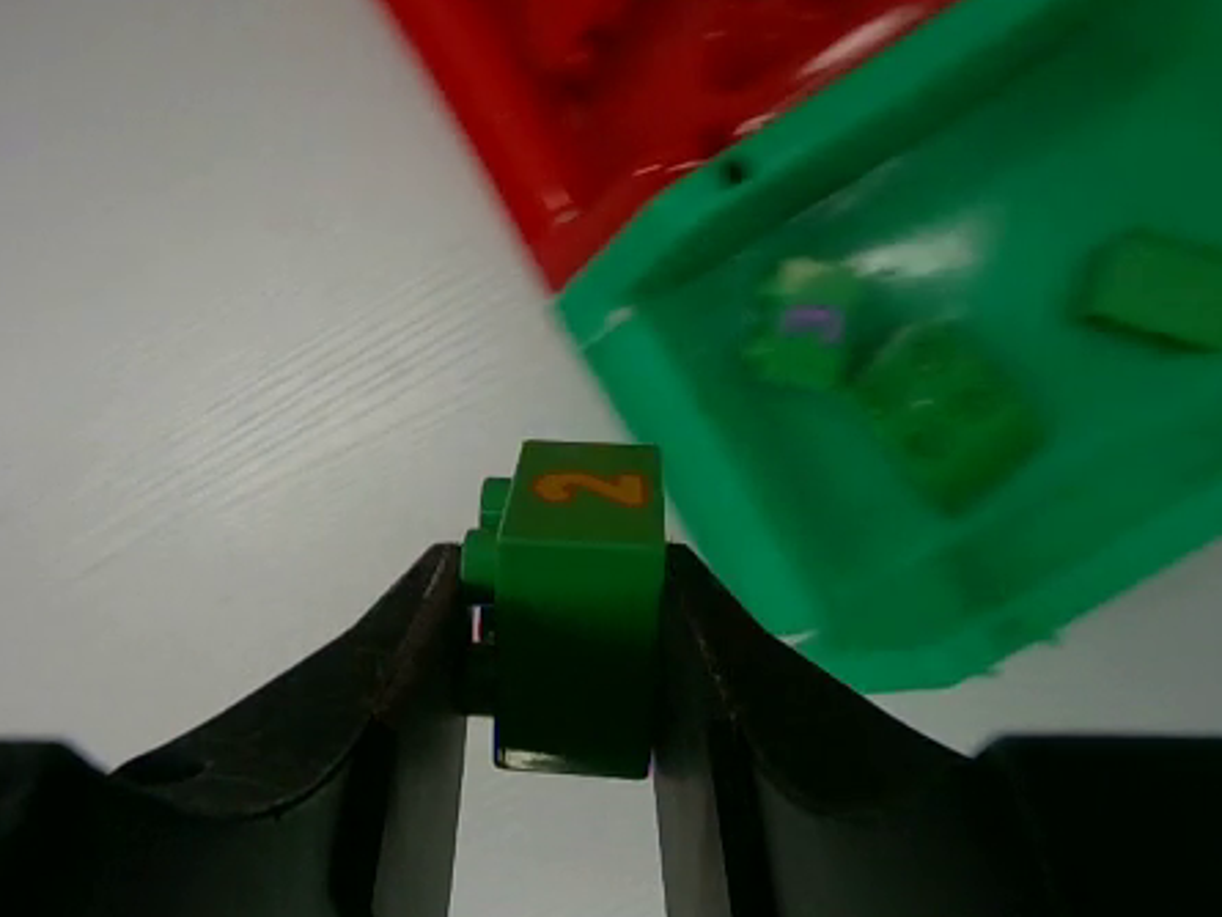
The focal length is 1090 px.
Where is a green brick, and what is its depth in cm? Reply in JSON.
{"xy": [954, 418], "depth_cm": 28.3}
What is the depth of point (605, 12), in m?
0.300
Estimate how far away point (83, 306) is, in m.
0.359
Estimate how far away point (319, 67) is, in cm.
33.9
